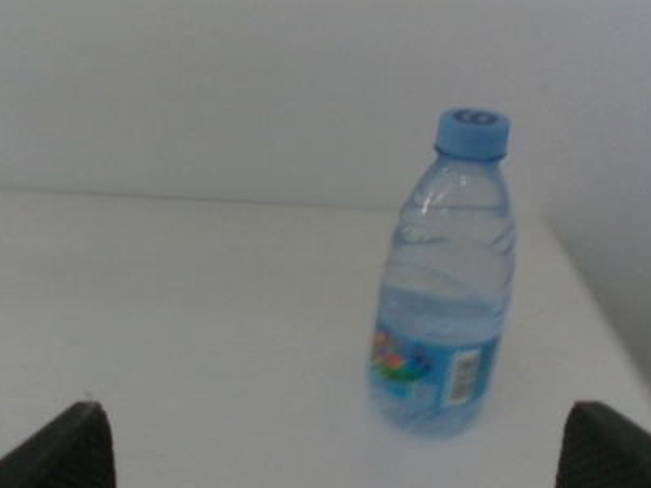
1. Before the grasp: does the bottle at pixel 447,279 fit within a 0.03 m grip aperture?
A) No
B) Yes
A) No
